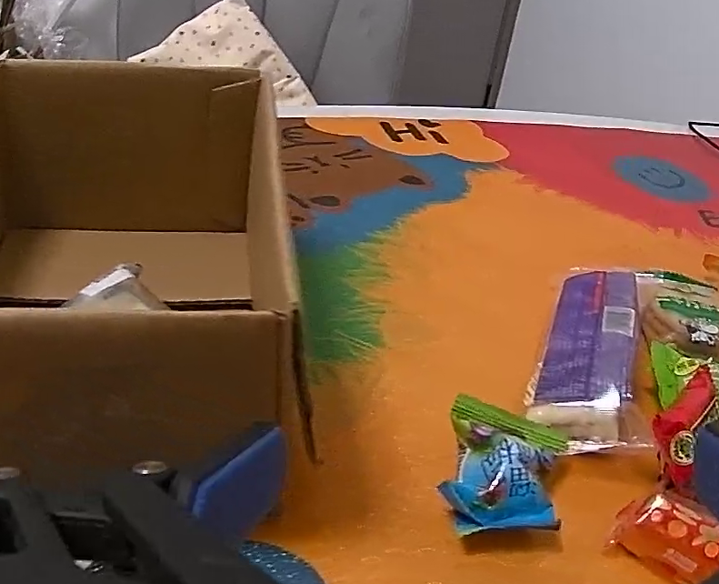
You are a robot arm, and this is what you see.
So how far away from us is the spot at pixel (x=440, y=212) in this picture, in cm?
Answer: about 44.8 cm
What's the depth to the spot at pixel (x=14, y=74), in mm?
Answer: about 312 mm
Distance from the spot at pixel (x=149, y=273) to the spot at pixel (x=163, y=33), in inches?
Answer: about 30.8 in
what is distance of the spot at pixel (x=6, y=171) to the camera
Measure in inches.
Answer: about 13.4 in
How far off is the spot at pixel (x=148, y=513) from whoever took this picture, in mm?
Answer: about 86 mm
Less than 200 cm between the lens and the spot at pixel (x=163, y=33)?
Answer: yes
